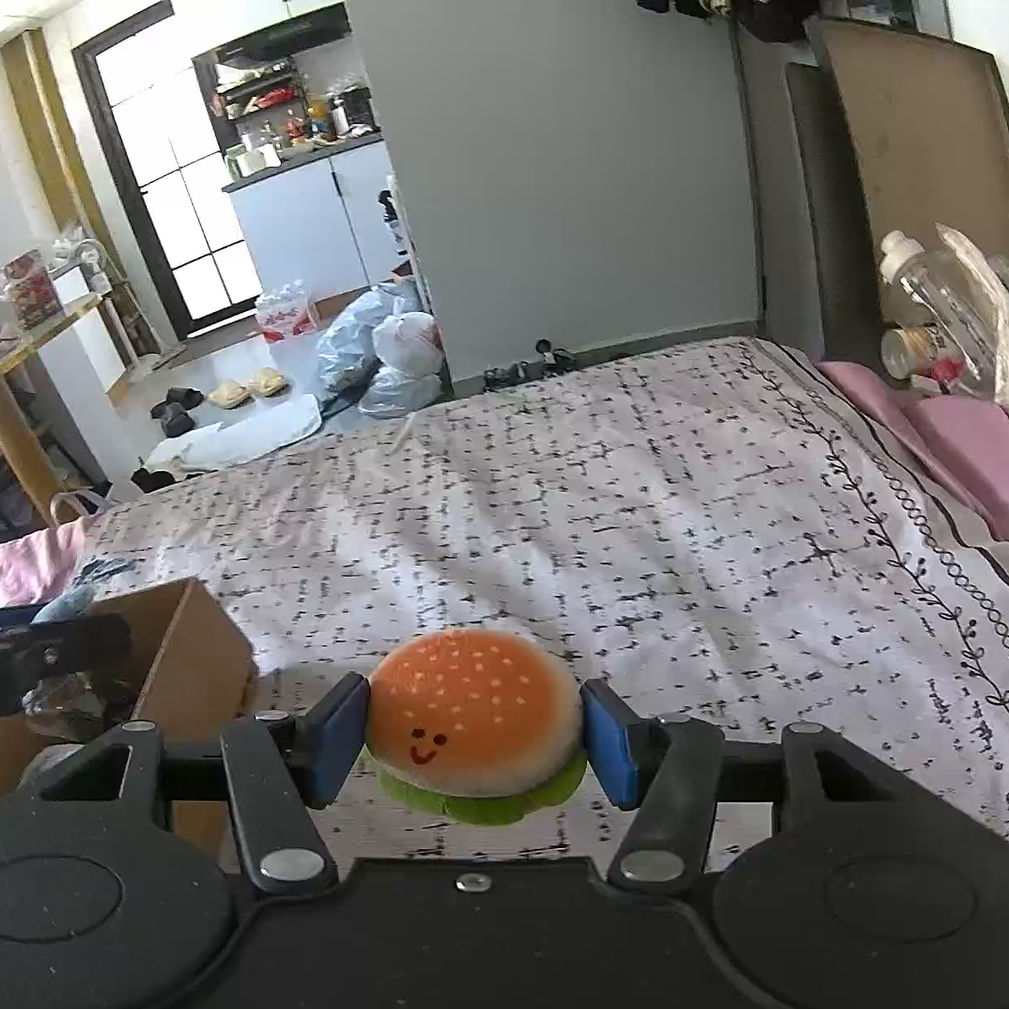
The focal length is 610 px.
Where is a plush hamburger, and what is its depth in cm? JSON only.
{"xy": [474, 723], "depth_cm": 11.5}
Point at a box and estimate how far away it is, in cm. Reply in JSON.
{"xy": [194, 658], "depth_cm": 35.4}
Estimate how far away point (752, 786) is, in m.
0.082
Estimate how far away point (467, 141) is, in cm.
124.0
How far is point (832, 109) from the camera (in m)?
0.492
